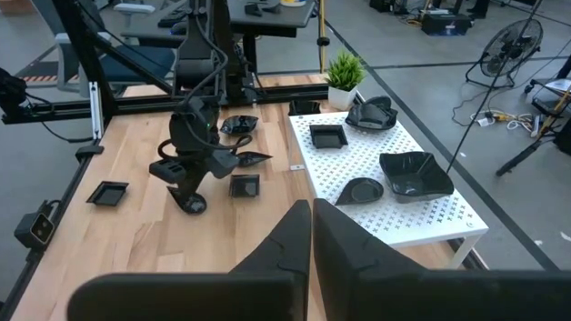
1. Can you tell how far pixel (466,39) is from the camera (m)?
Roughly 3.97 m
2. is pixel (536,48) nearer to camera compared to pixel (61,194)
(Y/N)
N
3. Need the farther of pixel (498,185) and pixel (54,59) from the camera.
Pixel (54,59)
4. What distance is pixel (43,79) from the camera at (m)?
Roughly 2.75 m
5. distance camera pixel (458,21)
Measure in m.
Roughly 3.92 m
6. How much distance lies between pixel (536,48) and pixel (458,21), point to point (m)?
Roughly 1.34 m
